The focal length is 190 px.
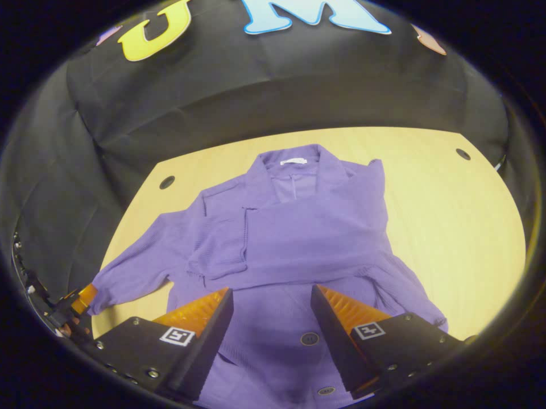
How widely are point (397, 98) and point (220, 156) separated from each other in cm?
56.9

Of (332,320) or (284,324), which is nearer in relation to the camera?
(332,320)

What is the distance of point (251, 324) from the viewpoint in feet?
0.612

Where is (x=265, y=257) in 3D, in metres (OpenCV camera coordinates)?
(-0.011, 0.089, 0.259)

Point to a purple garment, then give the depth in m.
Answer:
(300, 238), 0.264 m

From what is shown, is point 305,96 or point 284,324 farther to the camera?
point 305,96

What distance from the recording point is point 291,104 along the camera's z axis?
1.352ft

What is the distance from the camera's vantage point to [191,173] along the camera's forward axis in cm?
49.0

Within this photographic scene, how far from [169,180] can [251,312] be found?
495mm

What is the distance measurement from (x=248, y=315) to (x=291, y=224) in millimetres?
170

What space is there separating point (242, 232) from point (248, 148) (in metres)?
0.312

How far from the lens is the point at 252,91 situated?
36.7cm

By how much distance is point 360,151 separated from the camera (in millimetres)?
389

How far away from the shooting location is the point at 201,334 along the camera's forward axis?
65mm

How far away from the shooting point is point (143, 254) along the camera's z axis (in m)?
0.313

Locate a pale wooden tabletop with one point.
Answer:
(448, 215)

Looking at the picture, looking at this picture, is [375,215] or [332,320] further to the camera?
[375,215]

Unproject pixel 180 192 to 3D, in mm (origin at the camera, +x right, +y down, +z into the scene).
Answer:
(-249, -37, 443)

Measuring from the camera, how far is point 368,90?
0.344 m
